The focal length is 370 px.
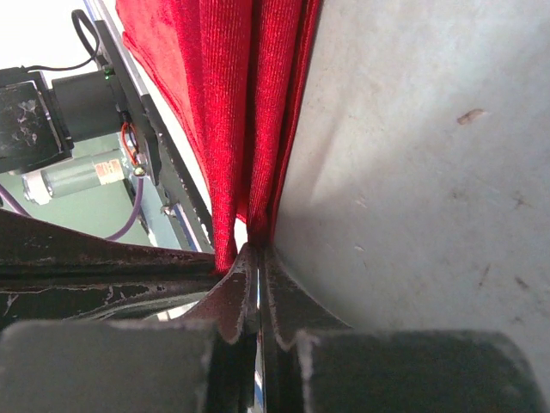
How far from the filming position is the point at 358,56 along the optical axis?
7.1cm

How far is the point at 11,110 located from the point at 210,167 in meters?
0.288

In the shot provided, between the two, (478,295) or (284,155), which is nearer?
(478,295)

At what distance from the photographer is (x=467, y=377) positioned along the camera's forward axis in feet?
0.103

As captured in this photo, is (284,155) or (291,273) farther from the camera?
(291,273)

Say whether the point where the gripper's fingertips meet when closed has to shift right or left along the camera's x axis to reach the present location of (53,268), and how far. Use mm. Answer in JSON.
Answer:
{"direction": "left", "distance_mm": 53}

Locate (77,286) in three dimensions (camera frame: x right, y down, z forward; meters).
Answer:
(-0.054, 0.022, 0.100)

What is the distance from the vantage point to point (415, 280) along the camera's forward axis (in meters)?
0.077

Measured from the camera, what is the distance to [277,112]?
3.74 inches

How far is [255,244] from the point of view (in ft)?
0.441

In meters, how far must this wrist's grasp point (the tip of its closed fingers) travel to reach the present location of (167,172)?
0.192

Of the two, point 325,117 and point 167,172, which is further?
point 167,172

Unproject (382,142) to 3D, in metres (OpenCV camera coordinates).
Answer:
(0.021, -0.012, 0.072)

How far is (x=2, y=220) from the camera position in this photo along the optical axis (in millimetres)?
91

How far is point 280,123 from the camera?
99 millimetres

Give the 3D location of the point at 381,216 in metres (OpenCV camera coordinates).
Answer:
(0.023, 0.002, 0.080)

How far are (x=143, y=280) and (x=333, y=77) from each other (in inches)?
3.17

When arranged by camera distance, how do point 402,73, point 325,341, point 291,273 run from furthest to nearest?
point 291,273 > point 402,73 > point 325,341

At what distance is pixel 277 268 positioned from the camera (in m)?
0.111

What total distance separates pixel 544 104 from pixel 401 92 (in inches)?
0.91

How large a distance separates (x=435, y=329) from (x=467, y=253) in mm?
22

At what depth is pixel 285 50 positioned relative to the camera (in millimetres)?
82

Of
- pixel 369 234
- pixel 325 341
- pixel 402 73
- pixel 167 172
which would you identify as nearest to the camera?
pixel 325 341

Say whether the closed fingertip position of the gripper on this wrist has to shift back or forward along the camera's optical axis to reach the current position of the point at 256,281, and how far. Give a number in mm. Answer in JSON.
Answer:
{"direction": "back", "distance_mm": 43}

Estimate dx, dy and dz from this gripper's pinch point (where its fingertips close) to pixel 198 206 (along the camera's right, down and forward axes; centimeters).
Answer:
(-4.8, -1.7, 10.9)

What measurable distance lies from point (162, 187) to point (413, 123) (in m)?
0.319

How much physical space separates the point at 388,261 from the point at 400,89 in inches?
1.47
